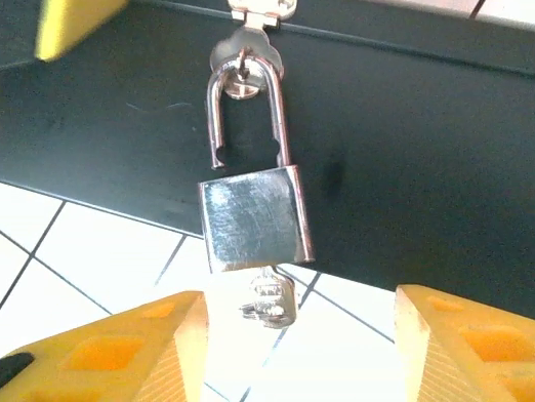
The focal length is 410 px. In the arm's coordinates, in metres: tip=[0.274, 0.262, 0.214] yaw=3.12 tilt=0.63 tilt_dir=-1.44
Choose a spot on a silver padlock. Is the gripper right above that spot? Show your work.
Silver padlock: pixel (254, 218)
Going straight down, the gripper lands at: (304, 297)
Error right in the picture ≈ -0.011 m
Error up in the picture ≈ 0.021 m
Picture right, in the arm's axes = (cos(yaw), sin(yaw)) = (cos(3.12), sin(3.12)) = (-1.000, 0.022)
Picture up, in the arm's axes = (-sin(yaw), cos(yaw)) = (-0.022, -1.000)
Move = error right × picture right + error up × picture up = -0.011 × (-1.000, 0.022) + 0.021 × (-0.022, -1.000) = (0.011, -0.021) m
Goal = tip + move = (0.274, 0.262) + (0.011, -0.021) = (0.285, 0.241) m
Distance to move = √(0.011² + (-0.021)²) = 0.024 m
Lined up (within 0.02 m)? 0.024 ≥ 0.02, so no
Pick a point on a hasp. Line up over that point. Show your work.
Hasp: pixel (261, 2)
Going straight down, the gripper lands at: (304, 297)
Error right in the picture ≈ -0.012 m
Error up in the picture ≈ 0.087 m
Picture right, in the arm's axes = (cos(yaw), sin(yaw)) = (cos(3.12), sin(3.12)) = (-1.000, 0.022)
Picture up, in the arm's axes = (-sin(yaw), cos(yaw)) = (-0.022, -1.000)
Move = error right × picture right + error up × picture up = -0.012 × (-1.000, 0.022) + 0.087 × (-0.022, -1.000) = (0.010, -0.087) m
Goal = tip + move = (0.274, 0.262) + (0.010, -0.087) = (0.284, 0.175) m
Distance to move = √(0.010² + (-0.087)²) = 0.088 m
Already lined up (within 0.02 m)? 0.088 ≥ 0.02, so no
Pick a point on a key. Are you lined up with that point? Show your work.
Key: pixel (268, 299)
Going straight down, the gripper lands at: (304, 297)
Error right in the picture ≈ -0.010 m
Error up in the picture ≈ -0.001 m
Picture right, in the arm's axes = (cos(yaw), sin(yaw)) = (cos(3.12), sin(3.12)) = (-1.000, 0.022)
Picture up, in the arm's axes = (-sin(yaw), cos(yaw)) = (-0.022, -1.000)
Move = error right × picture right + error up × picture up = -0.010 × (-1.000, 0.022) + (-0.001) × (-0.022, -1.000) = (0.010, 0.001) m
Goal = tip + move = (0.274, 0.262) + (0.010, 0.001) = (0.284, 0.263) m
Distance to move = √(0.010² + 0.001²) = 0.010 m
Lined up (within 0.02 m)? 0.010 < 0.02, so yes
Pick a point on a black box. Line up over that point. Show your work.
Black box: pixel (423, 136)
Going straight down, the gripper lands at: (304, 297)
Error right in the picture ≈ 0.035 m
Error up in the picture ≈ 0.044 m
Picture right, in the arm's axes = (cos(yaw), sin(yaw)) = (cos(3.12), sin(3.12)) = (-1.000, 0.022)
Picture up, in the arm's axes = (-sin(yaw), cos(yaw)) = (-0.022, -1.000)
Move = error right × picture right + error up × picture up = 0.035 × (-1.000, 0.022) + 0.044 × (-0.022, -1.000) = (-0.036, -0.043) m
Goal = tip + move = (0.274, 0.262) + (-0.036, -0.043) = (0.238, 0.219) m
Distance to move = √((-0.036)² + (-0.043)²) = 0.056 m
Already lined up (within 0.02 m)? 0.056 ≥ 0.02, so no
